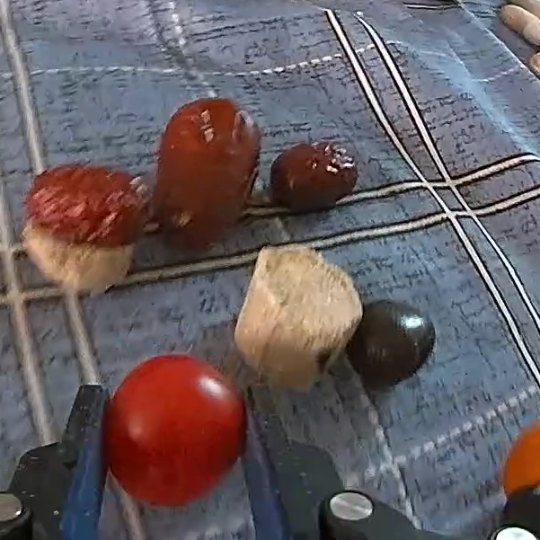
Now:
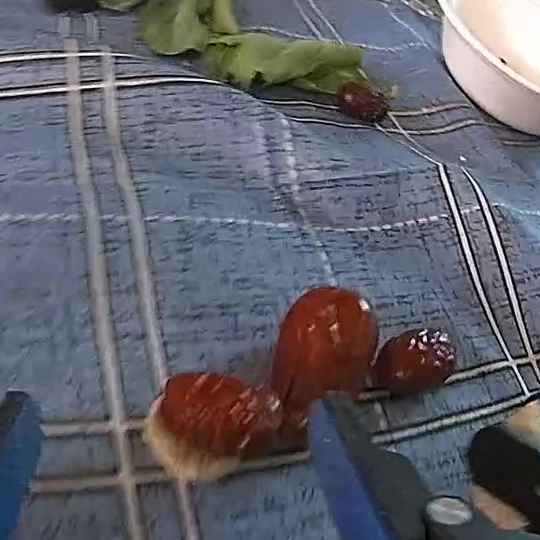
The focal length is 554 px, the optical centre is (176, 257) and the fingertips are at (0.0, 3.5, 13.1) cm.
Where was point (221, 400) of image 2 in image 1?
[81, 183]
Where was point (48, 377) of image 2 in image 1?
out of view
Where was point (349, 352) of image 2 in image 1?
[224, 151]
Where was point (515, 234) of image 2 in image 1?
[414, 68]
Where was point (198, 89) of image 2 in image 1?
out of view
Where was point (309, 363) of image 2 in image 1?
[185, 165]
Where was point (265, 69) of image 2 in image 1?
out of view
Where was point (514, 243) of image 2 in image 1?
[414, 75]
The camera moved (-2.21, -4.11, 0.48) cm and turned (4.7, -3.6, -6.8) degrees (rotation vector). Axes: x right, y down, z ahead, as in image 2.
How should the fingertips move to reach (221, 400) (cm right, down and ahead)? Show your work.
Same point in image 1: (81, 183)
Lens distortion: small
Without the rotation = (81, 183) rotated by (-4.7, 3.6, 6.8) degrees = (124, 221)
Parallax in y = 221 - 400 = -179 px
Pixels from centre = 221 - 257 = -36 px
Depth = (focal length * move down - pixels from centre * move ahead) / parallax = (554 * (-4.11) - (-36) * 0.48) / (-179) = (-2276.94 - (-17.28)) / (-179) = -2259.66 / (-179) = 12.6 cm
Right of the camera = (x - centre x) * depth / focal length = (221 - 176) * 12.6 / 554 = 1.0 cm
Down from the camera = (y - centre y) * depth / focal length = (400 - 257) * 12.6 / 554 = 3.3 cm
From the fingertips = (right, down, depth) - fingertips = (1.0, 3.3, 12.6) - (0.0, 3.5, 13.1) = (1.0, -0.2, -0.5) cm
Between the fingers? yes
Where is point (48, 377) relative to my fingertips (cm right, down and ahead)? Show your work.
Same point in image 1: out of view, so can't triangulate
Depth by eye ~ 15.0 cm
Right of the camera ~ -3.6 cm
Down from the camera ~ 3.4 cm
From the fingertips = (right, down, depth) - fingertips = (-3.6, 3.4, 15.0) - (0.0, 3.5, 13.1) = (-3.6, -0.1, 1.9) cm
Between the fingers? no
